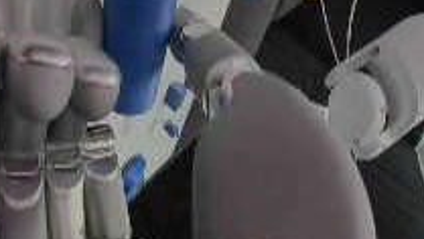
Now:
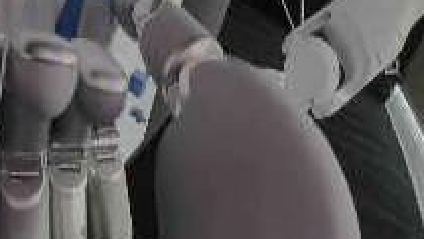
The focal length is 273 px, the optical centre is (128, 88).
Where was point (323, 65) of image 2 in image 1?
[369, 104]
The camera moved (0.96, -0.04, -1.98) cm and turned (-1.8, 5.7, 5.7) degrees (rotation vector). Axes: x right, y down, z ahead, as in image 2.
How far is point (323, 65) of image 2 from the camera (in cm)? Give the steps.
In image 1: (369, 104)
Lens distortion: too large to triangulate
Depth: about 28.2 cm
